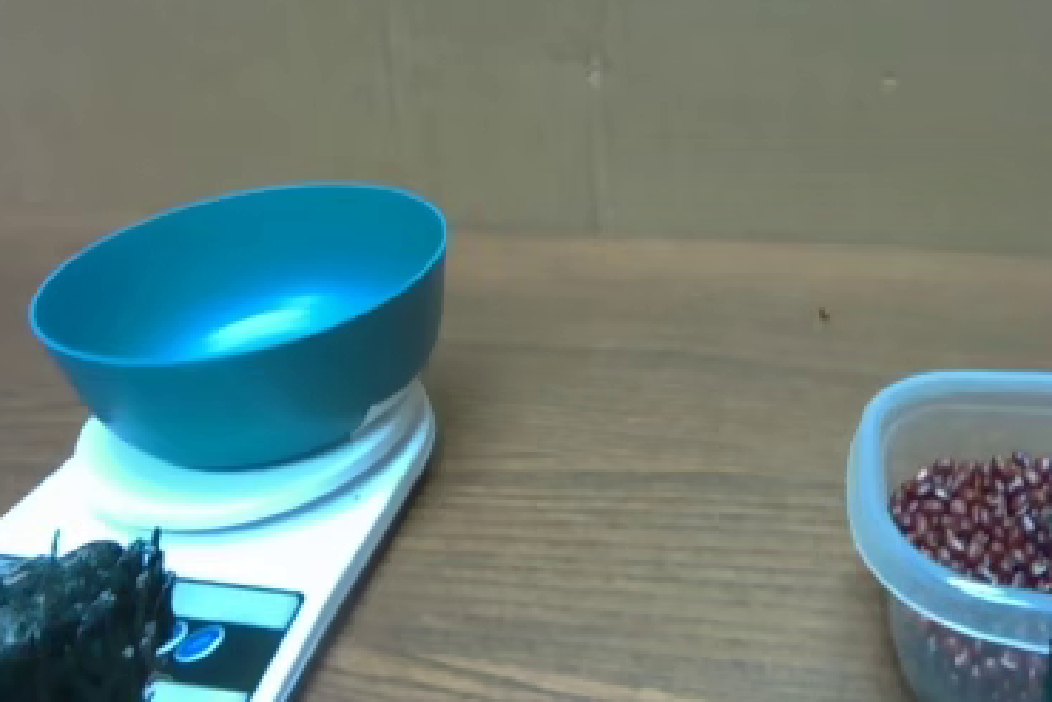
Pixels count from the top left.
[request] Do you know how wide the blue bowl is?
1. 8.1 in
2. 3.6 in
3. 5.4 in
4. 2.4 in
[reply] 3
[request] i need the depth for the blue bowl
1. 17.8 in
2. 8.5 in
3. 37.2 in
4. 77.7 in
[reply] 1
